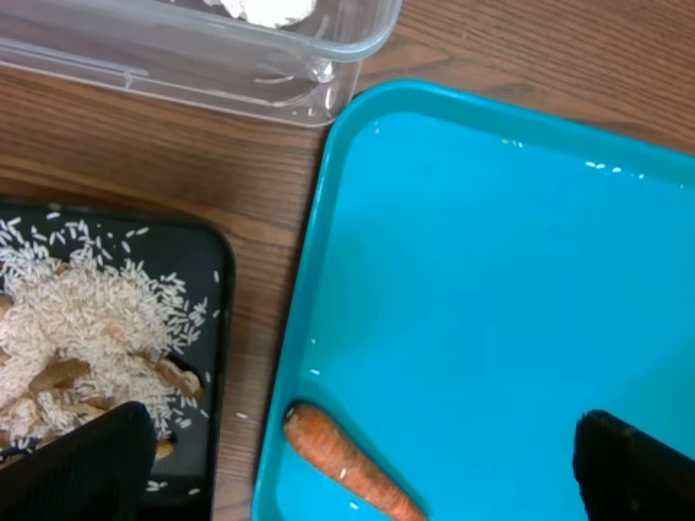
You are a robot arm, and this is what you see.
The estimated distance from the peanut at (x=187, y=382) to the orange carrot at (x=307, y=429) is 7 cm.
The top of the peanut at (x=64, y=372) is 2 cm above the table.
